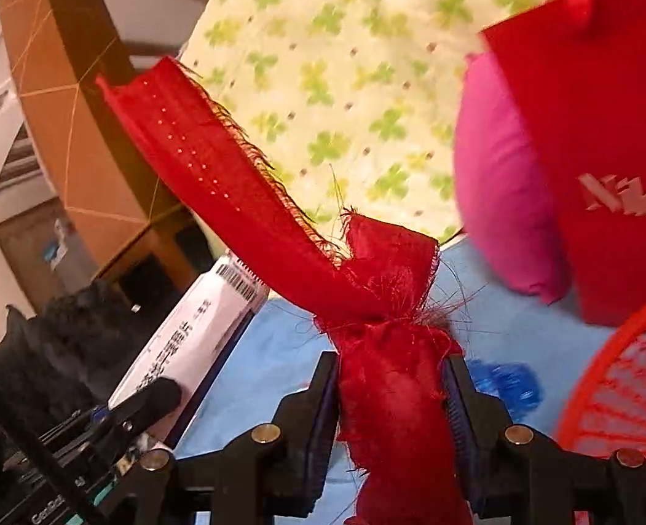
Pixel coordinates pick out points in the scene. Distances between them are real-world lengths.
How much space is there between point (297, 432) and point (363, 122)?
42.12 inches

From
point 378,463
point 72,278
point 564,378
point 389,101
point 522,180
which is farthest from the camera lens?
point 72,278

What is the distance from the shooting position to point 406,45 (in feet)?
2.543

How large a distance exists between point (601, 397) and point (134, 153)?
1.429m

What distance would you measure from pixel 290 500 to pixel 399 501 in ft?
0.133

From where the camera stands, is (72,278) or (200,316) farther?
(72,278)

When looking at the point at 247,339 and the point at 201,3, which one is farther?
the point at 201,3

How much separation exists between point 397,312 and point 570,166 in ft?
0.807

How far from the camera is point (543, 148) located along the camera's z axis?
0.895ft

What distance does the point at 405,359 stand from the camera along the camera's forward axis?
10.5 centimetres

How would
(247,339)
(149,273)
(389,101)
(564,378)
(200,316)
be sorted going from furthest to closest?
(149,273) → (389,101) → (247,339) → (564,378) → (200,316)

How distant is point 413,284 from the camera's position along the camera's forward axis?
122mm

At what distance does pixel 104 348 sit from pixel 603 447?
1055 mm

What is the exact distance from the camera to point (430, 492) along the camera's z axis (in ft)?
0.282

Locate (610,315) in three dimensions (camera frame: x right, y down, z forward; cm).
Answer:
(29.9, 5.8, 31.1)

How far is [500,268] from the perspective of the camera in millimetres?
510

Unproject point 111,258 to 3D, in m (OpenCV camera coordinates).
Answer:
(-0.789, -0.014, 1.242)

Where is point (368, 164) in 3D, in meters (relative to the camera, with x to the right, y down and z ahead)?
(0.127, -0.284, 1.062)

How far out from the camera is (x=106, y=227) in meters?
1.220

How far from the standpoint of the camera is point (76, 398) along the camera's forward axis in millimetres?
752

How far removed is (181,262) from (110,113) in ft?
2.052

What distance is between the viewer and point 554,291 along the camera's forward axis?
0.429m

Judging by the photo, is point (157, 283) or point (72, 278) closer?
point (157, 283)
